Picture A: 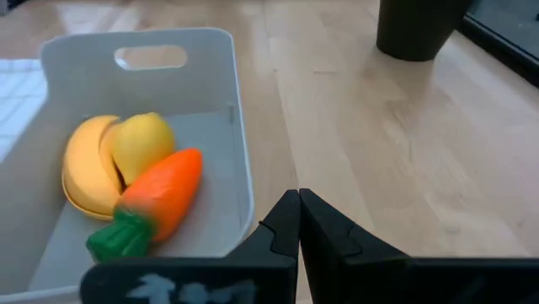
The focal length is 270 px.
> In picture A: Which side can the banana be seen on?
Left
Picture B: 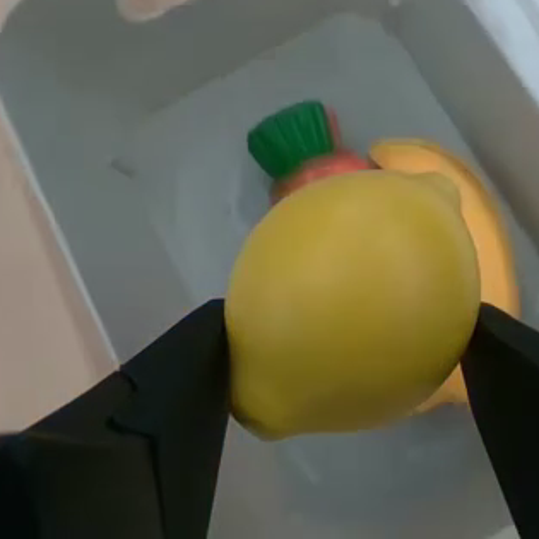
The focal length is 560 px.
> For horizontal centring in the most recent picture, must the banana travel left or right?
Left
